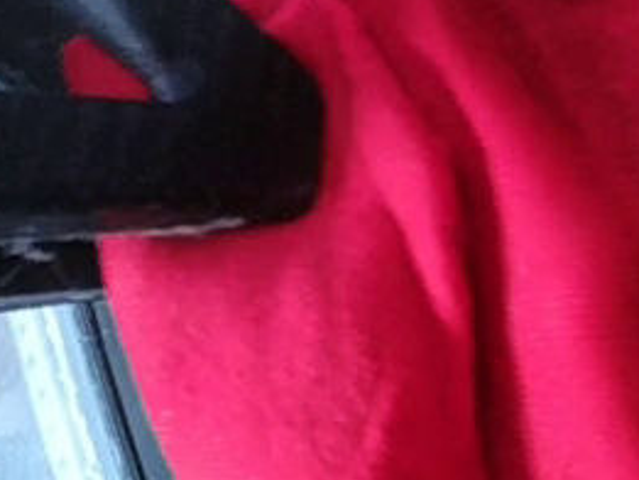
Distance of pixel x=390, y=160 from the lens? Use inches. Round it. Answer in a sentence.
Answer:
That's 3 inches.
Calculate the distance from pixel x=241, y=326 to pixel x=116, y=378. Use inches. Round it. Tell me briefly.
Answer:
Close to 5 inches.
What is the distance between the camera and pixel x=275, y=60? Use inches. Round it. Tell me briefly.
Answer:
Approximately 3 inches.
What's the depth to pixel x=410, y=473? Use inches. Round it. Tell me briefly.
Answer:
About 3 inches from the camera.
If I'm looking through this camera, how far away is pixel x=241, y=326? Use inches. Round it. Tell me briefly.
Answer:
Estimated at 3 inches.
